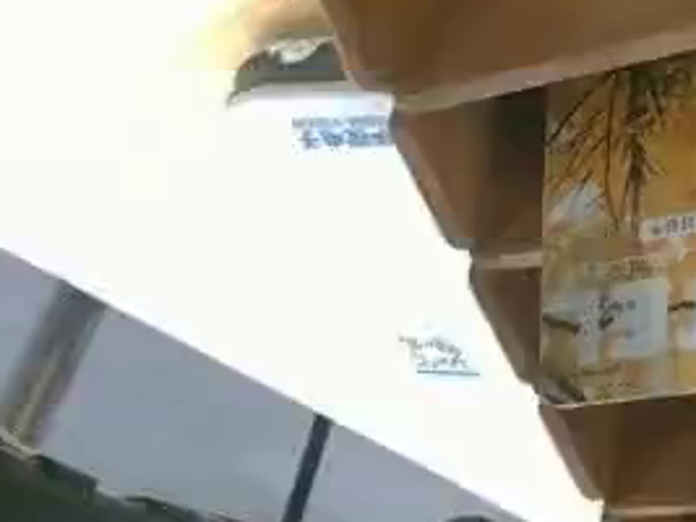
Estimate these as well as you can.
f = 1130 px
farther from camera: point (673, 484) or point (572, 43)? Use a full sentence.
Between point (673, 484) and point (572, 43), the more distant from the lens is point (673, 484).
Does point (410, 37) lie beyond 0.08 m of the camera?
Yes.
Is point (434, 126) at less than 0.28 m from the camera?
Yes.
